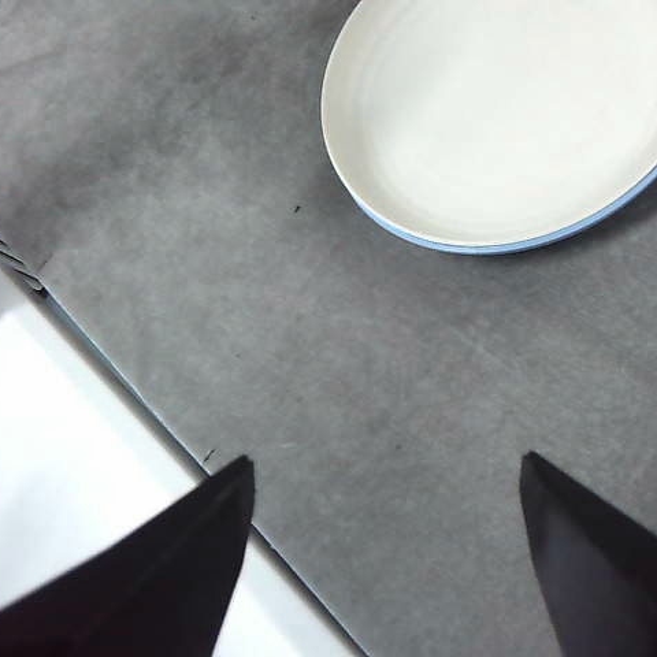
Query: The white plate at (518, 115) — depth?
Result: 34.3 cm or so.
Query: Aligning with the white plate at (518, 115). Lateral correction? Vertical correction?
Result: 7.3 cm right and 5.7 cm up.
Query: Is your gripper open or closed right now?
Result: It's open
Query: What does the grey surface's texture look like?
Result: Mottled, with a few small dark marks
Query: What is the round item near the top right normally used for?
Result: Serving or holding food
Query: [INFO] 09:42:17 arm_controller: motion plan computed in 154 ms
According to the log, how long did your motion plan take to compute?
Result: The motion plan took 154 ms to compute.
